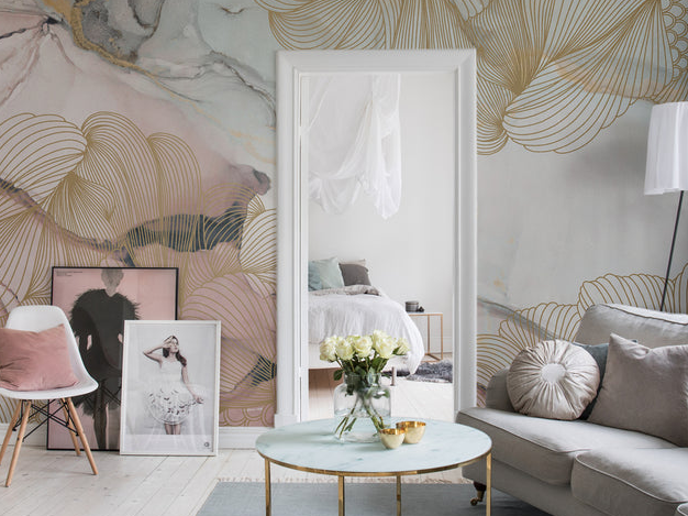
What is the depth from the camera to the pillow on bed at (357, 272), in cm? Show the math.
Edge pixels: (341, 272), (368, 272)
True size across the line of sight ≈ 26.8 cm
Size in the image = 368 − 341 = 27 px
Focal length ≈ 750 px
Depth = focal length × true size / size in the image = 750 × 26.8 / 27 = 744.4 cm
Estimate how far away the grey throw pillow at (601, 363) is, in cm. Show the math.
Edge pixels: (586, 344), (586, 420)
True size across the line of sight ≈ 32.0 cm
Size in the image = 420 − 344 = 76 px
Depth = focal length × true size / size in the image = 750 × 32.0 / 76 = 315.8 cm
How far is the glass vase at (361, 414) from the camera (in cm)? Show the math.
Edge pixels: (343, 382), (343, 441)
True size across the line of sight ≈ 20.4 cm
Size in the image = 441 − 382 = 59 px
Depth = focal length × true size / size in the image = 750 × 20.4 / 59 = 259.3 cm
